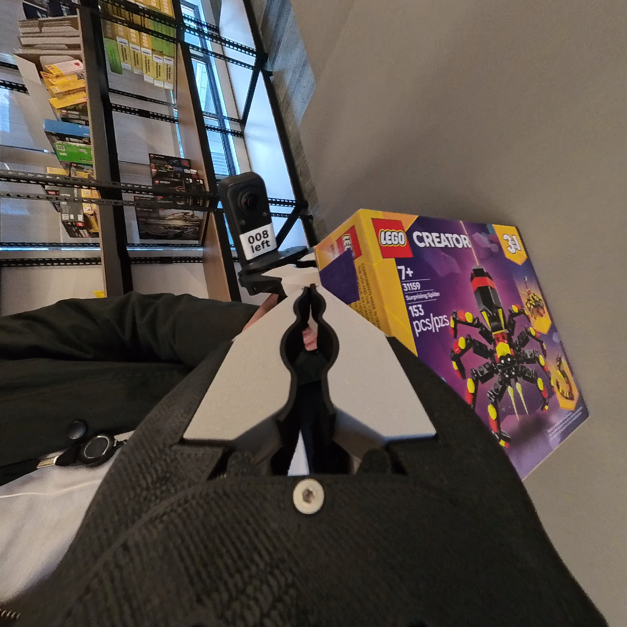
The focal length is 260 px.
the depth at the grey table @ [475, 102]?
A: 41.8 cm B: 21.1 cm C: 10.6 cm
B

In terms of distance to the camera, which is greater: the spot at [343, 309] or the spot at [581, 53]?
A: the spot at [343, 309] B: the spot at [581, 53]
B

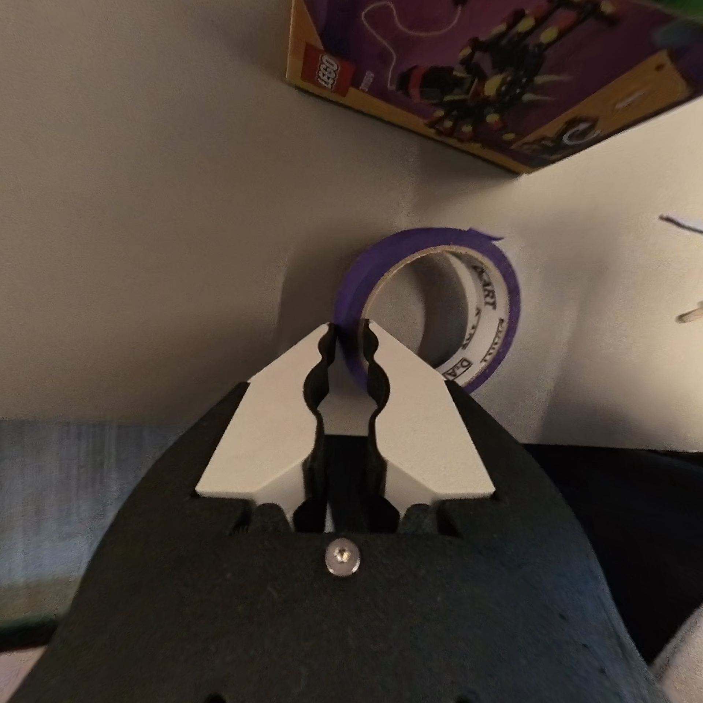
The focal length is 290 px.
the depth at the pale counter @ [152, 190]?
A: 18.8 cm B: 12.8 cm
B

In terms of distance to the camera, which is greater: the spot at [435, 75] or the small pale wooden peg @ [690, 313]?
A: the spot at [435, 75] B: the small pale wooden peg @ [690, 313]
B

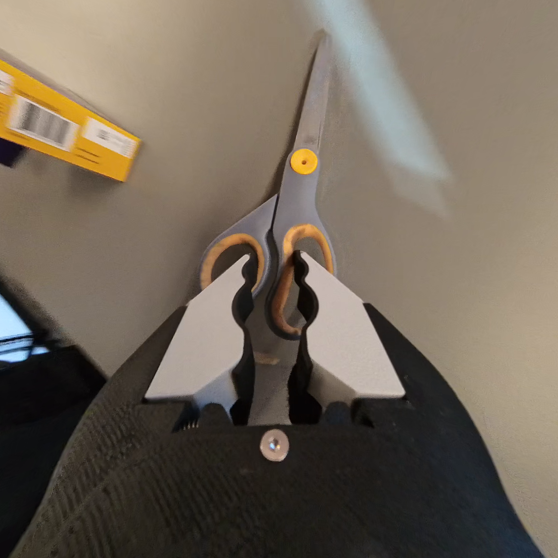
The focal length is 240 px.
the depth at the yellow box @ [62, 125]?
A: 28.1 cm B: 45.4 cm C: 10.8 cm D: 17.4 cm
D

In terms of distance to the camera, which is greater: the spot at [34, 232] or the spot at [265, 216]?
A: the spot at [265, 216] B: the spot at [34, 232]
B

